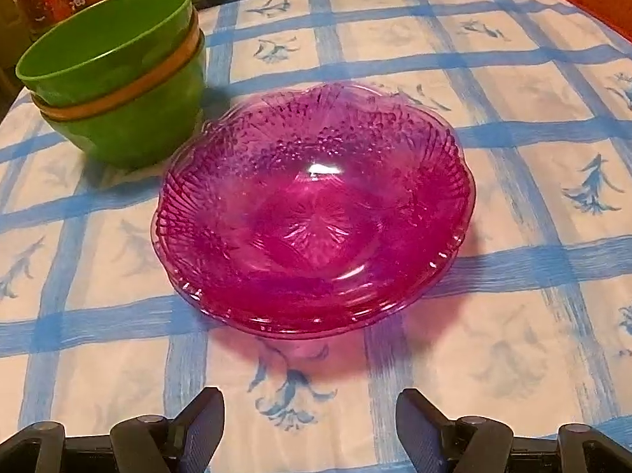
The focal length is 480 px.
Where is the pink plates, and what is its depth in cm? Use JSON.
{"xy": [311, 207], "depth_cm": 31.1}
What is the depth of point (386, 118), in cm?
29.7
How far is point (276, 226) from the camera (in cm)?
30.7
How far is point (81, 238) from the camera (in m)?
0.335
